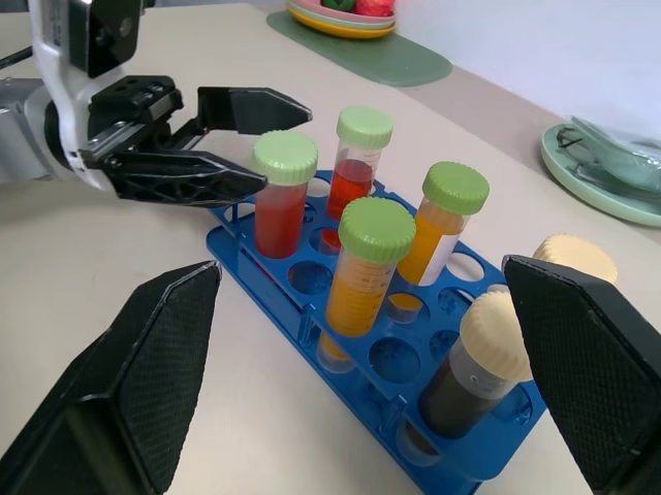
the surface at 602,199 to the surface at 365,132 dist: 13 inches
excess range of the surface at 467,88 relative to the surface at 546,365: 22 inches
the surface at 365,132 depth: 10 inches
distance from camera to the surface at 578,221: 17 inches
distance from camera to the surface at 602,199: 17 inches
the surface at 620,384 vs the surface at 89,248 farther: the surface at 89,248
